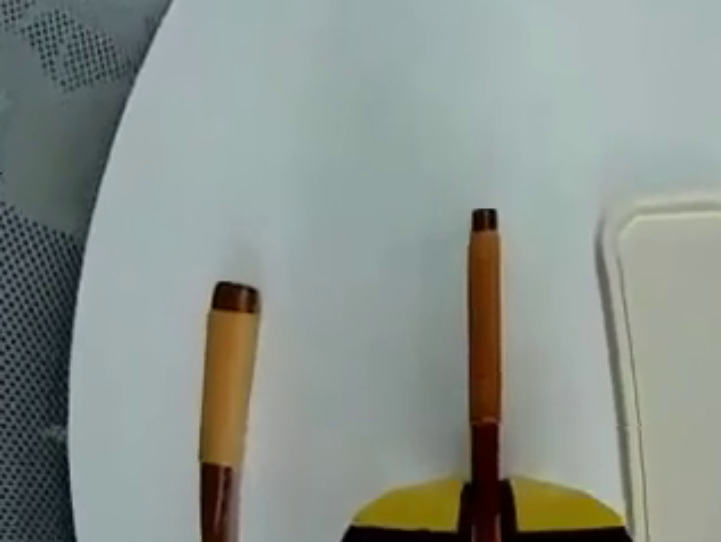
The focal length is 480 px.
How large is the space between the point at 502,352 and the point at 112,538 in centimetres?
15.9

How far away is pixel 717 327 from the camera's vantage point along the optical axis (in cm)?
11.4

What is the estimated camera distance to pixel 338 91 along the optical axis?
170mm

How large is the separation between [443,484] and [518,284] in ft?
0.205

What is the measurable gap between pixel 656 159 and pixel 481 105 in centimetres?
6.3

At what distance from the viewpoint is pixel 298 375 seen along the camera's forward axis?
0.468 ft

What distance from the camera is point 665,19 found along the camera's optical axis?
14.8cm

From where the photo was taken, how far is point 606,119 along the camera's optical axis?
0.465ft

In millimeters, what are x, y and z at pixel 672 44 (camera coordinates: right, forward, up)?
(118, 144, 92)

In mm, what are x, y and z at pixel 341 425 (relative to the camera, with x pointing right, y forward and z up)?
(-7, 136, -45)

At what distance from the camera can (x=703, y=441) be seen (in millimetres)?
106

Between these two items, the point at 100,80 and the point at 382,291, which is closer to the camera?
the point at 382,291

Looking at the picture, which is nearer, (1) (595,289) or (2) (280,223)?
(1) (595,289)

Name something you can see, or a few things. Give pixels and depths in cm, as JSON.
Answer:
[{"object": "thin wooden stick", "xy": [484, 395], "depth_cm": 12.3}, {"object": "white worktop", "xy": [404, 55], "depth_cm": 16.8}, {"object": "cutlery case", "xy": [706, 418], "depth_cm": 10.8}, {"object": "wooden-handled utensil", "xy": [223, 418], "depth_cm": 13.8}]

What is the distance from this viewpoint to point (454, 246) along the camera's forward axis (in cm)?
14.2

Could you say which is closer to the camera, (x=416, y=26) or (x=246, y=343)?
(x=246, y=343)

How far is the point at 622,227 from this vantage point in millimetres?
130

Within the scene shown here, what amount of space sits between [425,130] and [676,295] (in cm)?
9.8
